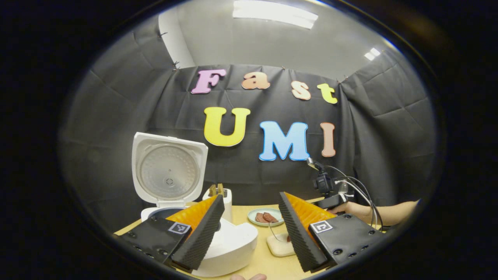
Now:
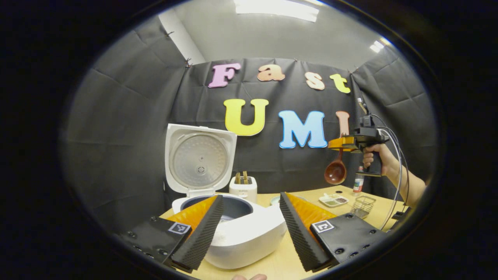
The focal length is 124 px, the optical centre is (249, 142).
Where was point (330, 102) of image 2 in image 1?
[315, 113]
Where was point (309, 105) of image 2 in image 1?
[293, 116]
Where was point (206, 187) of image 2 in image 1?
[175, 199]
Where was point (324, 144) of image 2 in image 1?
[306, 156]
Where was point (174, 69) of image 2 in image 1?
[160, 72]
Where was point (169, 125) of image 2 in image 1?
[137, 134]
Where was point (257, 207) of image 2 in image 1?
[226, 224]
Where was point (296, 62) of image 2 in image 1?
[283, 70]
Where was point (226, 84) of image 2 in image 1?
[209, 91]
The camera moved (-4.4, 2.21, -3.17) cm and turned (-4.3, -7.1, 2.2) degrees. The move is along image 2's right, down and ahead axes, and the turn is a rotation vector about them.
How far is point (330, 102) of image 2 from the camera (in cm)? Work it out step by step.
Same point in image 1: (315, 113)
Lens distortion: too large to triangulate
Depth: about 85.0 cm
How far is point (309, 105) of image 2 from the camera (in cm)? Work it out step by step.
Same point in image 1: (293, 116)
Lens distortion: too large to triangulate
Depth: about 86.4 cm
